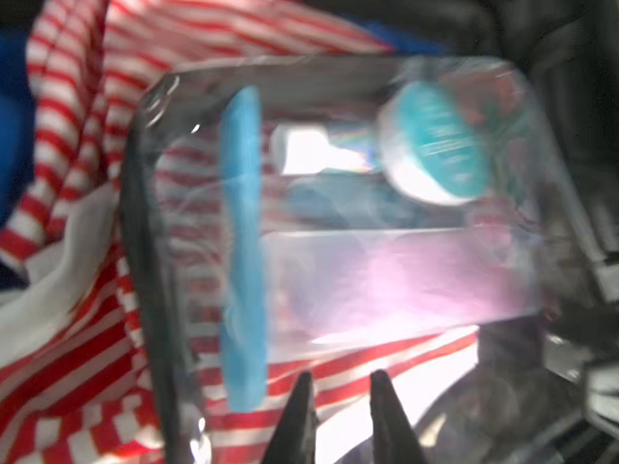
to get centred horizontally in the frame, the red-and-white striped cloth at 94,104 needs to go right.
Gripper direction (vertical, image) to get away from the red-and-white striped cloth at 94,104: down.
